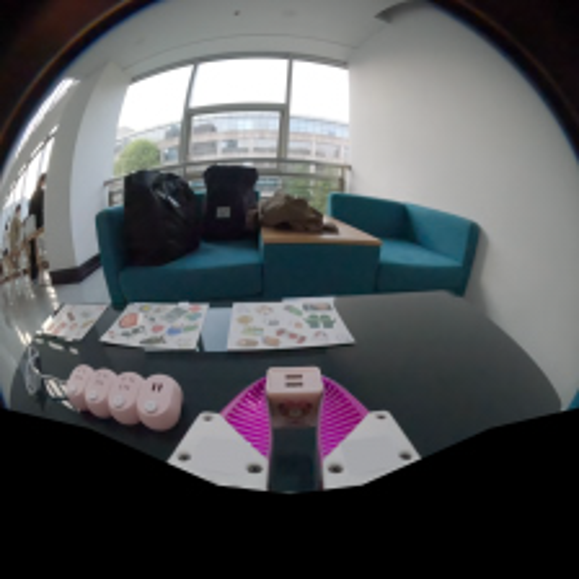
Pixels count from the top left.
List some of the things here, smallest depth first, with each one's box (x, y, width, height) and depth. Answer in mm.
1. sticker sheet: [101, 302, 108, 50], 375 mm
2. sticker sheet: [227, 297, 127, 55], 415 mm
3. black backpack: [124, 171, 78, 95], 724 mm
4. teal sofa: [96, 207, 168, 101], 780 mm
5. wooden side table: [261, 217, 119, 83], 831 mm
6. brown bag: [258, 191, 65, 42], 843 mm
7. black backpack: [202, 165, 56, 75], 1082 mm
8. teal sofa: [328, 191, 150, 104], 1296 mm

